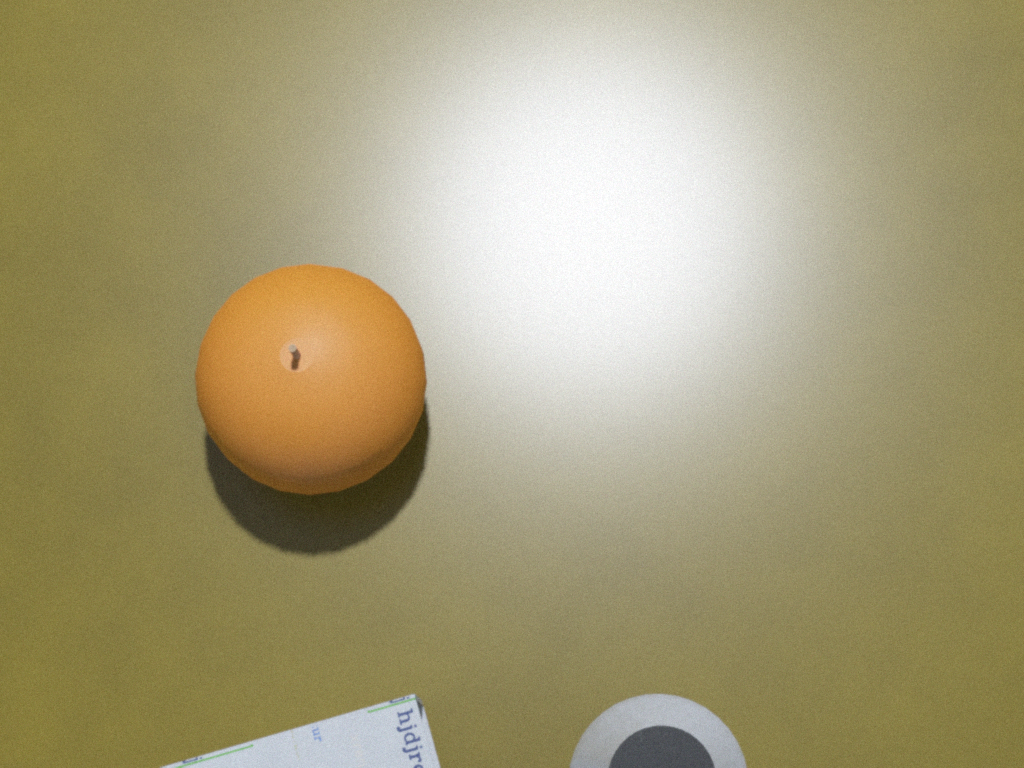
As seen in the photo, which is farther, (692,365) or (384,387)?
(692,365)

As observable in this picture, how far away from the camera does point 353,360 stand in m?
0.68

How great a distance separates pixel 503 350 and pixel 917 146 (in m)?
0.16

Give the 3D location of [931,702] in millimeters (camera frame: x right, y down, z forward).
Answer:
(139, 106, 717)

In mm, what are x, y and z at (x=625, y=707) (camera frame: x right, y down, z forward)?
(33, 95, 631)

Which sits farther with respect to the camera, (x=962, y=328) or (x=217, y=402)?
(x=962, y=328)

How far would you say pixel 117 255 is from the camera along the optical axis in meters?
0.76

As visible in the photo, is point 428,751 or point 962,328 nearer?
point 428,751

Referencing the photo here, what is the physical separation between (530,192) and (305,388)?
0.422 feet

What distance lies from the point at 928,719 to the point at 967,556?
0.185 feet

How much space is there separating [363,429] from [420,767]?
0.11 metres

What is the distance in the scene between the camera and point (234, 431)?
27.05 inches

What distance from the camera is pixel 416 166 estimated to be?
76.3 centimetres

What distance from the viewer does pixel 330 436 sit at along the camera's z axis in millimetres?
682

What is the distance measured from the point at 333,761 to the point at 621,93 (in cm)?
25.5

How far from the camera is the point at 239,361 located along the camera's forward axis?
68.3cm

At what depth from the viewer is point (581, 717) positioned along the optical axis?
720mm

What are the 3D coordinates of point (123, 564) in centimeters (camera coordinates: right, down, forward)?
(-13.3, 6.2, 73.8)

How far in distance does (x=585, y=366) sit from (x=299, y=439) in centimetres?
11.5

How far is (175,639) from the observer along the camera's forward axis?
731 mm

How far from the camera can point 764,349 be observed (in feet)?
2.44
